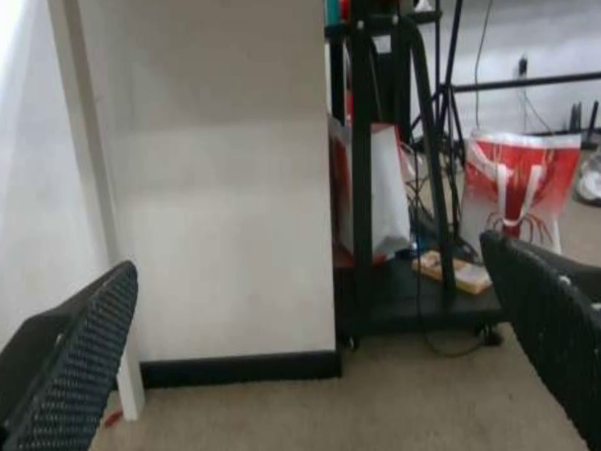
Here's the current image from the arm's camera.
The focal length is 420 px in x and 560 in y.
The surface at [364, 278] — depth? 1023 millimeters
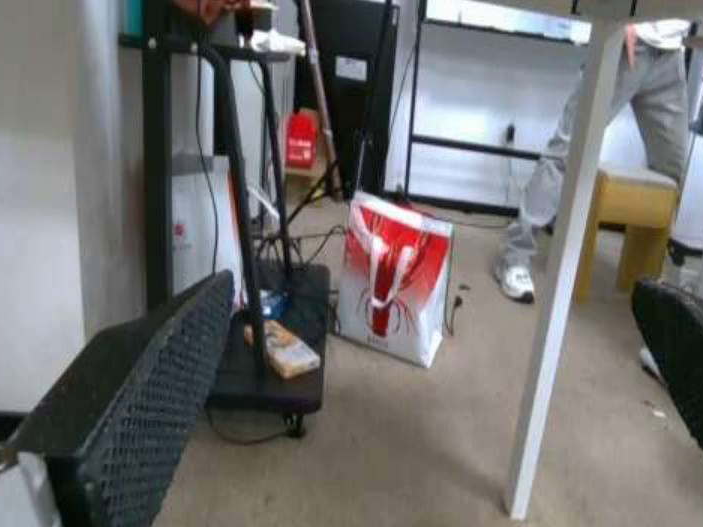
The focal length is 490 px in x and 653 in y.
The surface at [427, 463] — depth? 1018 millimeters
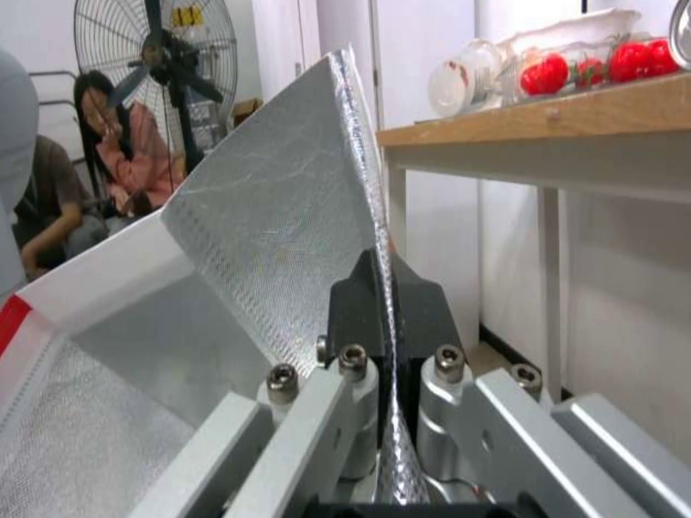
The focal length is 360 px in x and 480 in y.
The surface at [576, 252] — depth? 1051 millimeters
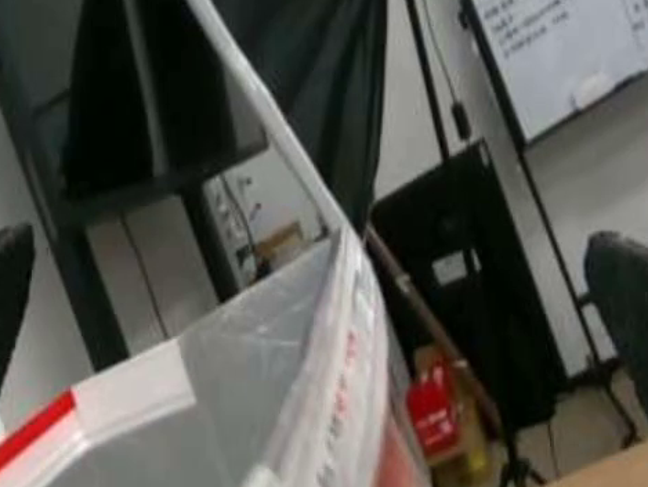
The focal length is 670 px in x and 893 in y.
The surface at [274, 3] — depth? 1238 millimeters
